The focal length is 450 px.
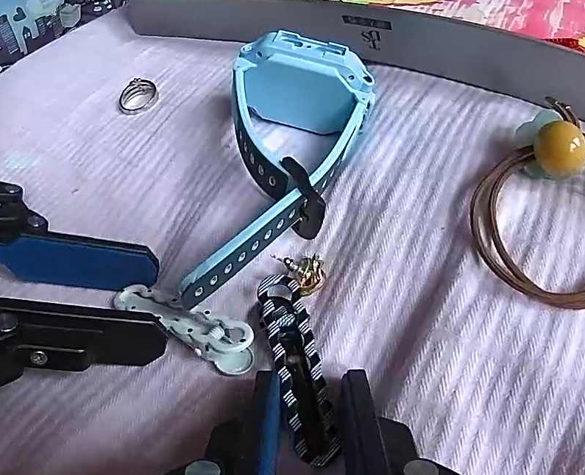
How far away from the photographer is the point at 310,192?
0.140 metres

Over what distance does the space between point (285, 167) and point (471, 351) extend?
0.079m

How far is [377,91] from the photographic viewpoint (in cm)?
18.8

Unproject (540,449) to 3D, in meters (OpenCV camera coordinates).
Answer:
(0.058, 0.048, 0.085)

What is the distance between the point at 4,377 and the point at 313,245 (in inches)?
3.92

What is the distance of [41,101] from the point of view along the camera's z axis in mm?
221

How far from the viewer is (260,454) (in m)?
0.080

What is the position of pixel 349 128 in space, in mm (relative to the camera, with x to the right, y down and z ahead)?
(20, -38, 152)

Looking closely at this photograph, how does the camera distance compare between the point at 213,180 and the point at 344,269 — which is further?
the point at 213,180

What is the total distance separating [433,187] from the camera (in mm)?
144

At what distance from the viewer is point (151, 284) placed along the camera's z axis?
147mm

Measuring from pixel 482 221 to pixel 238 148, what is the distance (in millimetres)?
88

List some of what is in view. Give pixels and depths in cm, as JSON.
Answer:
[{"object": "dark patterned clip", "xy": [300, 370], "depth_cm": 11.6}]

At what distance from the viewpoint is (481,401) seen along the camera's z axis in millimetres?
97

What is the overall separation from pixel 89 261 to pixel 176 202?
38mm

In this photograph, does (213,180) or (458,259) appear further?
(213,180)

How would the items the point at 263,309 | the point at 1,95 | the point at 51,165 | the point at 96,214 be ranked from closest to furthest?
1. the point at 263,309
2. the point at 96,214
3. the point at 51,165
4. the point at 1,95

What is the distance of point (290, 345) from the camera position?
0.121 meters
